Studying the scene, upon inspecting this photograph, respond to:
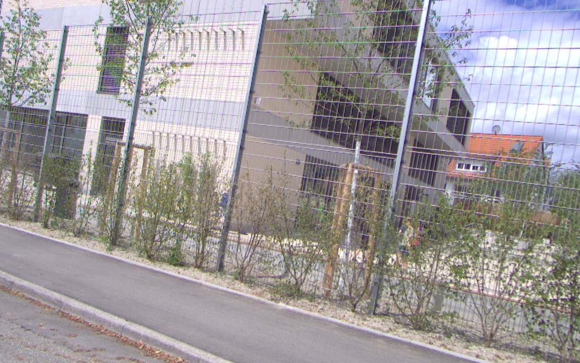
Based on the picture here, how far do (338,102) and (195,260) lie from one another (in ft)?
12.6

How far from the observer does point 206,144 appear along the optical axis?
1564cm

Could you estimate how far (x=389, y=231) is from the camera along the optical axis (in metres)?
5.64

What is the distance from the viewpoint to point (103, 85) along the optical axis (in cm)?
1885

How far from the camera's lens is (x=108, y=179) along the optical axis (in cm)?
854

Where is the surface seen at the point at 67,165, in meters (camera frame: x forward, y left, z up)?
(8.90, 4.41, 0.31)

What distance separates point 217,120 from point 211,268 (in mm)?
8472

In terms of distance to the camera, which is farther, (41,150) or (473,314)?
(41,150)

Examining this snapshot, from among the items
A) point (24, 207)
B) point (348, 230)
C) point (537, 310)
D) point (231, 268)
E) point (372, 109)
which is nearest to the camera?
point (537, 310)

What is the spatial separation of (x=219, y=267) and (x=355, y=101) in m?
3.15

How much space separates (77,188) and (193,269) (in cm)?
317

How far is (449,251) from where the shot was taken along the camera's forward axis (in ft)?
16.6

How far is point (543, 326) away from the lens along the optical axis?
18.2ft

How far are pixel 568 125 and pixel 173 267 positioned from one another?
18.4 ft

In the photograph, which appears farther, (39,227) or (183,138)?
(183,138)

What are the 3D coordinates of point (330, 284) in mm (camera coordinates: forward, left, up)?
(6331, -563, -1386)

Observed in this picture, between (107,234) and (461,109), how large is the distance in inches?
239

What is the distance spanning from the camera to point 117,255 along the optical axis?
7.56 meters

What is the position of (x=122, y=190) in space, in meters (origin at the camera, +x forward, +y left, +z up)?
(8.21, 3.05, -0.15)

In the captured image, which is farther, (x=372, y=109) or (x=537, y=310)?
(x=372, y=109)

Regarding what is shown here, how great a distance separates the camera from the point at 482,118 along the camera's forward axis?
5.39 meters

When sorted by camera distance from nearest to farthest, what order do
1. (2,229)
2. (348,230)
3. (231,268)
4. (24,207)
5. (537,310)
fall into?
(537,310)
(348,230)
(231,268)
(2,229)
(24,207)

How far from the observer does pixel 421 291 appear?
18.2 feet
